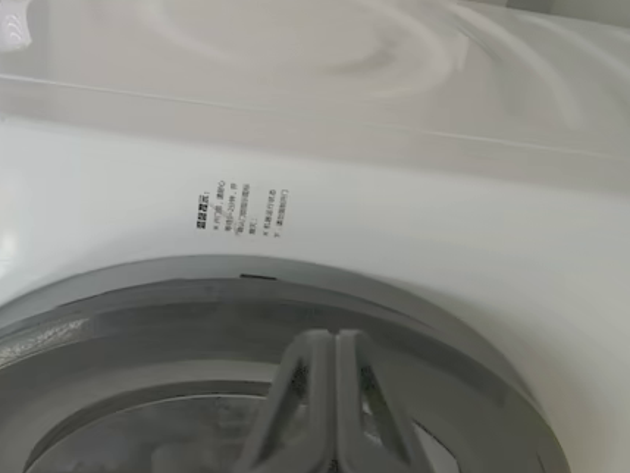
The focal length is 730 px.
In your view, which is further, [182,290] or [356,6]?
[356,6]

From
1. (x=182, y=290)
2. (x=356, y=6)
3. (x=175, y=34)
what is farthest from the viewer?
(x=356, y=6)

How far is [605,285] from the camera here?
0.398 m

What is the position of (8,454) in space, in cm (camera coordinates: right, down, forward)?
(-18.0, 12.8, 41.3)

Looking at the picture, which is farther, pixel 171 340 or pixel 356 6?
pixel 356 6

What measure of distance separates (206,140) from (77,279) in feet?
0.329

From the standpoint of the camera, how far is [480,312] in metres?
0.401

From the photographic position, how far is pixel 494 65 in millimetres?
514

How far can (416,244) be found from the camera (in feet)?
1.220

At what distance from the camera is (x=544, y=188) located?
362 mm

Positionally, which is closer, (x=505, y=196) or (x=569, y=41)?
(x=505, y=196)

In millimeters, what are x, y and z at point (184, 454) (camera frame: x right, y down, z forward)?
(-86, 142, 462)

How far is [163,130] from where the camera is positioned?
336 millimetres

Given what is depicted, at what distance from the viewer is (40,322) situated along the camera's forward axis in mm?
348

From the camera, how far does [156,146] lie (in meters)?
0.333

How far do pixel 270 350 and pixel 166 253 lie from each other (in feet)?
0.237

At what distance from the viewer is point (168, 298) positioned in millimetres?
344

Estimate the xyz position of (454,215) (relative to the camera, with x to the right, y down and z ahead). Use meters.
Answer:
(0.070, -0.010, 0.365)

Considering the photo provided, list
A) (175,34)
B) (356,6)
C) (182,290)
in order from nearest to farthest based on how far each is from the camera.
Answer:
(182,290), (175,34), (356,6)

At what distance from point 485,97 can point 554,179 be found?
103 millimetres

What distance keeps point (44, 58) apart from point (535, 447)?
34.2 centimetres

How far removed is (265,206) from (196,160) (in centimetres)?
4.1

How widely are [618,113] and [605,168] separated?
100 millimetres
